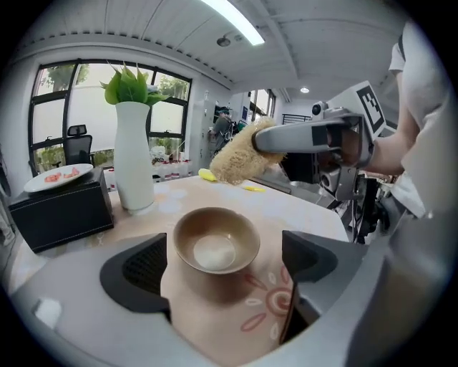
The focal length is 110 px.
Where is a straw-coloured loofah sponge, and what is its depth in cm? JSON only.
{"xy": [237, 162], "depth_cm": 11.7}
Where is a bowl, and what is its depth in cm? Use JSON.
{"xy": [215, 240], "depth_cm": 16.9}
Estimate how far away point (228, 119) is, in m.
2.02
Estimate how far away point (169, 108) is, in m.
2.10
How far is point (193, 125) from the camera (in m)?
2.29
